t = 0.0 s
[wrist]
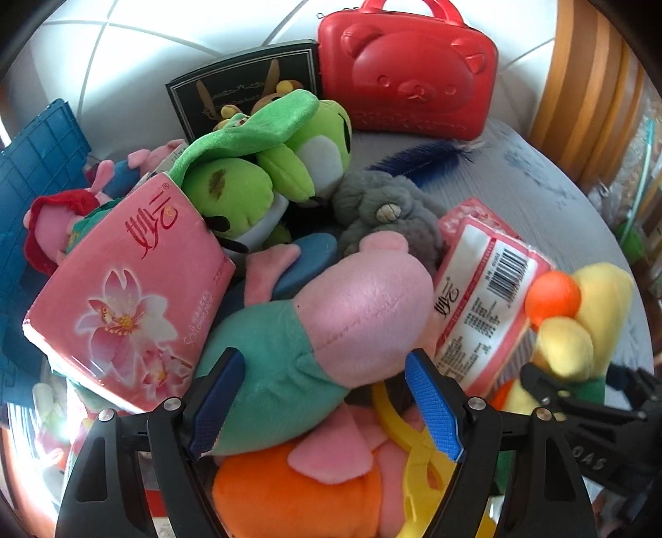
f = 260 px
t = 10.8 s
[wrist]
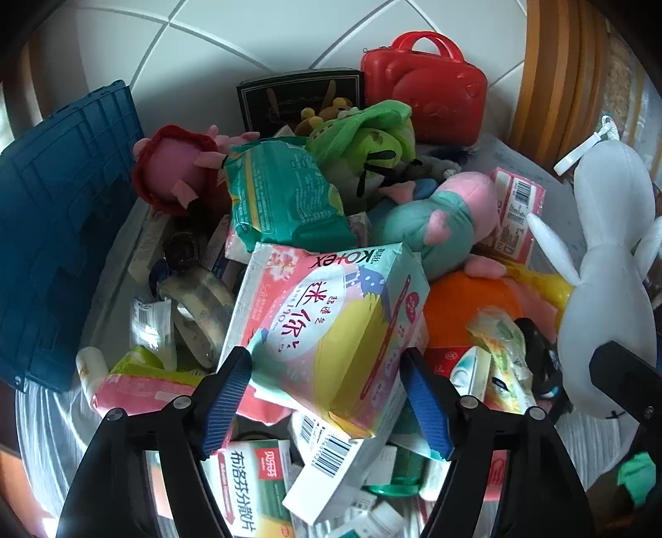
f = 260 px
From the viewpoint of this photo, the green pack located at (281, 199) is 17.4cm away.
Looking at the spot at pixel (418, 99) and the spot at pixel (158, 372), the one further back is the spot at pixel (418, 99).
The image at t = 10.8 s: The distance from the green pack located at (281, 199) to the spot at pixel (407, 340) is 12.8cm.
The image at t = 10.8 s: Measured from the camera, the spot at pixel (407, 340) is 10.9cm away.
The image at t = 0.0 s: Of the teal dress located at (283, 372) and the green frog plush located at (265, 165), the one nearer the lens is the teal dress.
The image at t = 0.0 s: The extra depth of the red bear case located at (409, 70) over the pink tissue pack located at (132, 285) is 17.4cm.
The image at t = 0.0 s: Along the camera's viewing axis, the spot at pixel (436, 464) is 10.6cm out.
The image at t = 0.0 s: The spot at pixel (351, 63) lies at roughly 27.9cm from the camera.
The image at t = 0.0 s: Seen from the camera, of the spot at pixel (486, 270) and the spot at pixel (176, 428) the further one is the spot at pixel (486, 270).
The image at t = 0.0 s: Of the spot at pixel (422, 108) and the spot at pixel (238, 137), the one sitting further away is the spot at pixel (422, 108).
